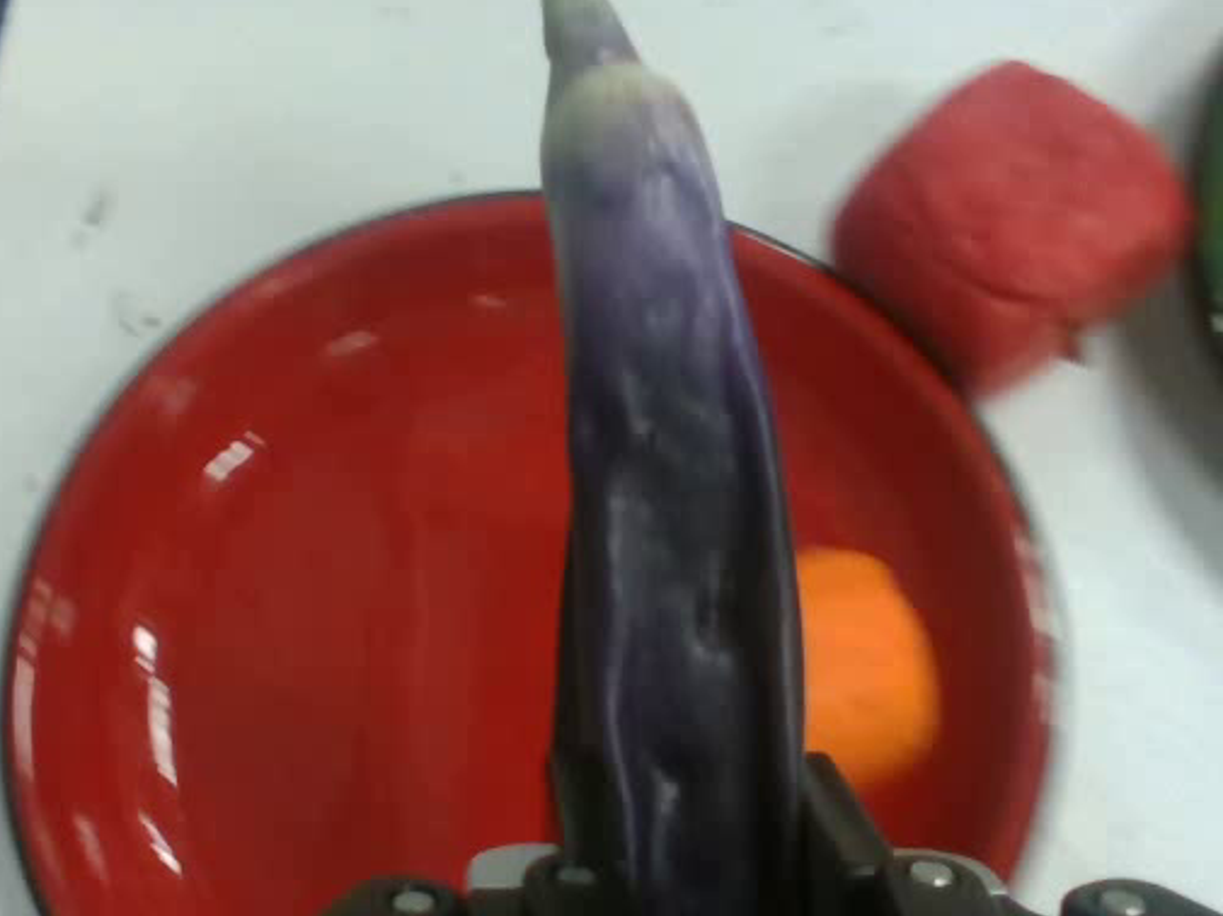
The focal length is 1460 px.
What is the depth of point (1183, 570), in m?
0.349
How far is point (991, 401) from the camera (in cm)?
36.3
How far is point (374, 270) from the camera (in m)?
0.364
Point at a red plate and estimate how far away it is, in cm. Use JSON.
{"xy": [303, 694], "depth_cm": 35.2}
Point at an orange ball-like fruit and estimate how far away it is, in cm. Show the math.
Location: (873, 667)
Edge pixels: (864, 555), (877, 780)
Size in pixels = sqrt((877 - 864)^2 + (780 - 555)^2) = 225 px
Real size ≈ 5.0 cm
Distance from the camera = focal length * real size / size in pixels = 1460 * 5.0 / 225 = 32.4 cm
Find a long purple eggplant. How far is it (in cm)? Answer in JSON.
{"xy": [664, 544], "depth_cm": 16.6}
